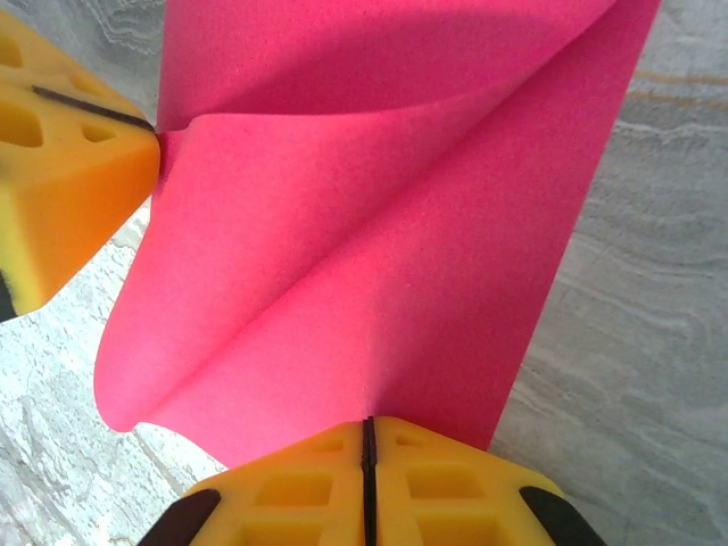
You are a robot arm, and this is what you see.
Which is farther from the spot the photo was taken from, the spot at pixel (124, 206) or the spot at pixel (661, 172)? The spot at pixel (124, 206)
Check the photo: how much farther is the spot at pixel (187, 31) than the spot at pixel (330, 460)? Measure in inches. 1 in
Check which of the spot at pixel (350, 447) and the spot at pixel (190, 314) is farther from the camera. The spot at pixel (190, 314)
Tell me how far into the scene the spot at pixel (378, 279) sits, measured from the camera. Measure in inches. 3 in
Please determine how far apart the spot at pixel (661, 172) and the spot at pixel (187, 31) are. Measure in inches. 4 in
